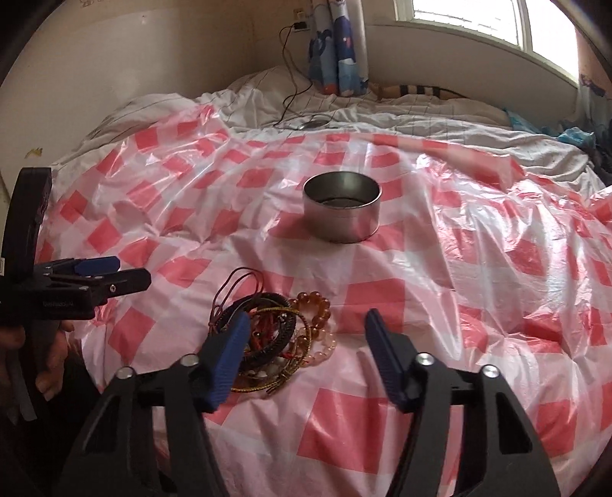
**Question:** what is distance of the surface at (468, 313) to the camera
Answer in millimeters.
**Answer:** Seen from the camera, the surface at (468, 313) lies at a depth of 183 mm.

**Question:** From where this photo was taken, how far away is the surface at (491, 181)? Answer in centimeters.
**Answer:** In this image, the depth of the surface at (491, 181) is roughly 35.0 cm.

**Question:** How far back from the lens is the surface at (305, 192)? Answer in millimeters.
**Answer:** The distance between the lens and the surface at (305, 192) is 273 mm.

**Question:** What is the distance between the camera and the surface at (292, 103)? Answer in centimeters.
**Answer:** The surface at (292, 103) lies at roughly 76.7 cm from the camera.

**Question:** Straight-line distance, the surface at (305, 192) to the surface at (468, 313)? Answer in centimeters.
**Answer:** The distance separating the surface at (305, 192) and the surface at (468, 313) is roughly 22.3 cm.

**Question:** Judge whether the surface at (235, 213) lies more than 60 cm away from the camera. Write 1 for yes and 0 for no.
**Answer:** 0

